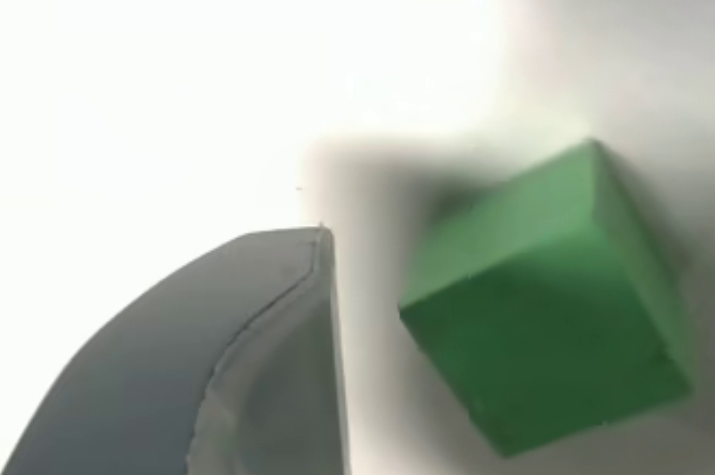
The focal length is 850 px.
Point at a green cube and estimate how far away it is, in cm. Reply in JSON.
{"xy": [549, 296], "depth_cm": 14.7}
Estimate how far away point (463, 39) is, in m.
0.167
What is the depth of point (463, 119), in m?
0.175
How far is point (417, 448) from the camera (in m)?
0.225
